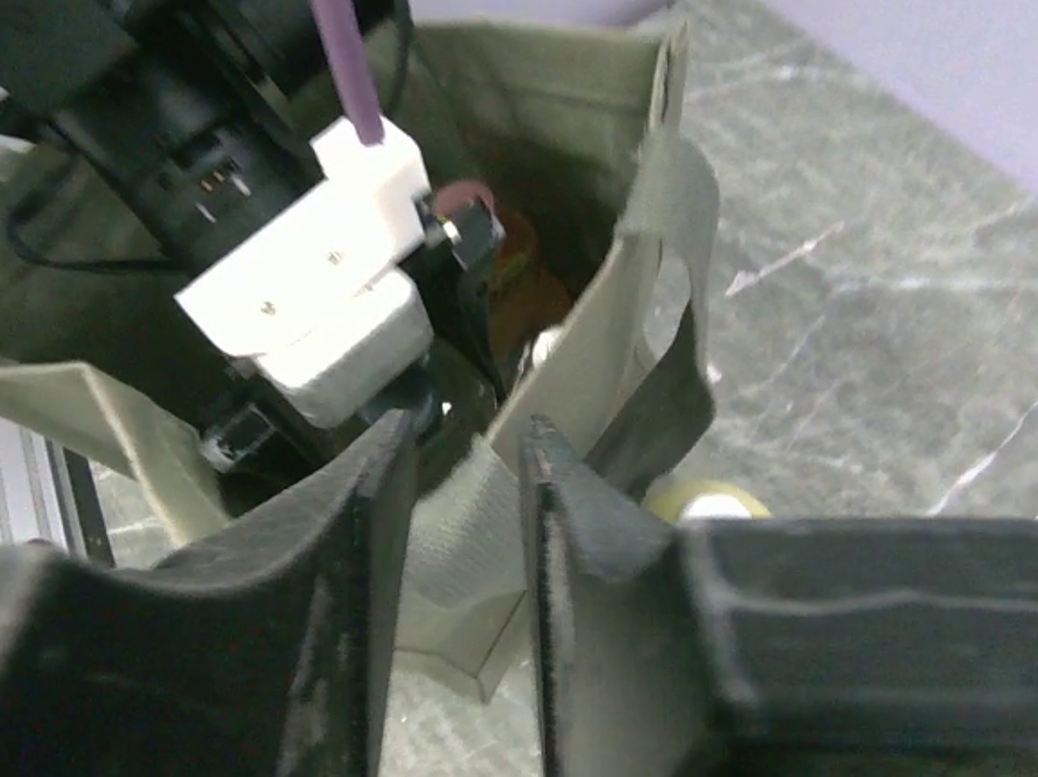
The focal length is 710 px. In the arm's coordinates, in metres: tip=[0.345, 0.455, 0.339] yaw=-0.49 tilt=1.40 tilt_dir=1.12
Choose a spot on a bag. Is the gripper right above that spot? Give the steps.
Bag: pixel (562, 119)
Where the gripper would land: (598, 627)
Offset right in the image ~ 0.016 m (measured parallel to the ground, though from here the point appears left of the landing spot)
Offset up in the image ~ 0.164 m
Image right, in the arm's axes = (cos(yaw), sin(yaw)) = (cos(-0.49), sin(-0.49)) = (0.882, -0.471)
Image up, in the arm's axes = (-sin(yaw), cos(yaw)) = (0.471, 0.882)
Move = offset right * image right + offset up * image up = 0.016 * (0.882, -0.471) + 0.164 * (0.471, 0.882) = (0.091, 0.137) m
Goal = tip + move = (0.345, 0.455) + (0.091, 0.137) = (0.436, 0.592) m
Length of the move = sqrt(0.091**2 + 0.137**2) = 0.164 m
Lined up (within 0.02 m)? 0.164 >= 0.02, so no
